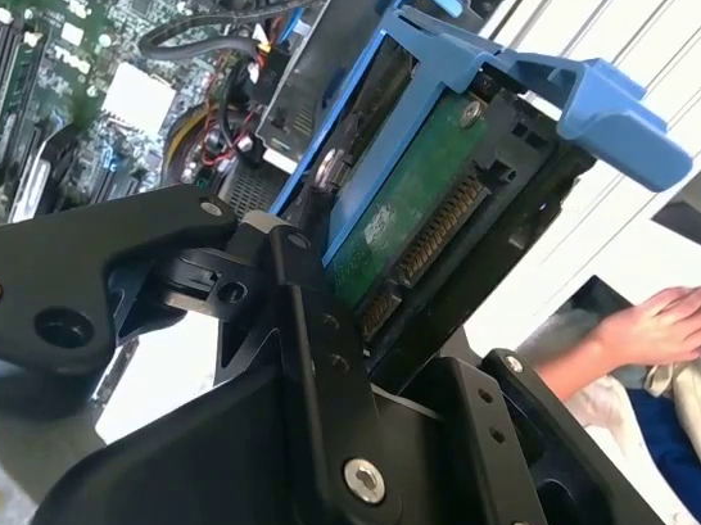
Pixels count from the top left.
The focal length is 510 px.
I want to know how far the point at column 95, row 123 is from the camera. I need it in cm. 39.5 cm.
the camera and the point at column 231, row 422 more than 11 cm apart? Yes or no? No.
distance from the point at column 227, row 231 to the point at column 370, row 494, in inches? 2.4 in.
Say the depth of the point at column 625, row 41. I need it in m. 0.397 m.
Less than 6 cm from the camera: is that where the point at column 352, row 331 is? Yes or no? No.
